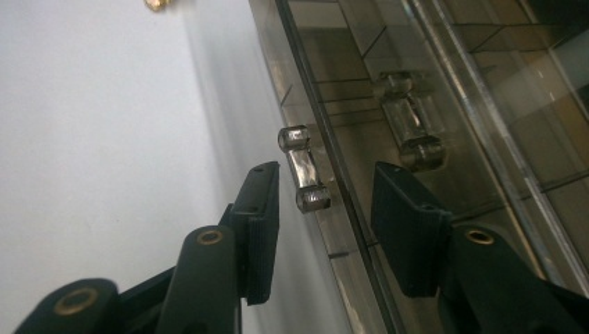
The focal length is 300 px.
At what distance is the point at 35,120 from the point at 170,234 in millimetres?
85

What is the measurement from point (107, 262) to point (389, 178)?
127 millimetres

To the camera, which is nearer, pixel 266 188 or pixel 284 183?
pixel 266 188

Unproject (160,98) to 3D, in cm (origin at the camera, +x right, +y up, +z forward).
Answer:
(-7.5, 3.8, 16.8)

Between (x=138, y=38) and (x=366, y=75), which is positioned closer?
(x=366, y=75)

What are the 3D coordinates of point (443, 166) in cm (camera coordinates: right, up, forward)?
(4.8, 0.0, 9.6)

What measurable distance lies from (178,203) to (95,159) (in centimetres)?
4.5

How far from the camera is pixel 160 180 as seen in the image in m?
0.15

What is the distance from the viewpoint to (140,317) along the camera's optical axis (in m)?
0.06

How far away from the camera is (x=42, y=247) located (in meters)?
0.13

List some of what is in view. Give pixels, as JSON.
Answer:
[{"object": "clear drawer handle", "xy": [303, 170]}]

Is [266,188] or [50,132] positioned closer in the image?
[266,188]

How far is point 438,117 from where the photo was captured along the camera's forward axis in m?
0.10

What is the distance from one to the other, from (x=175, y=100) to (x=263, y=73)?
0.06 m

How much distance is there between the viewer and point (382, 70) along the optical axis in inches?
4.50

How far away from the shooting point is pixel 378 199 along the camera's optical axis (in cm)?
9.3

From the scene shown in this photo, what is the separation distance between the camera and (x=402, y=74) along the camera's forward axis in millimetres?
104

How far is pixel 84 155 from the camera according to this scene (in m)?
0.15
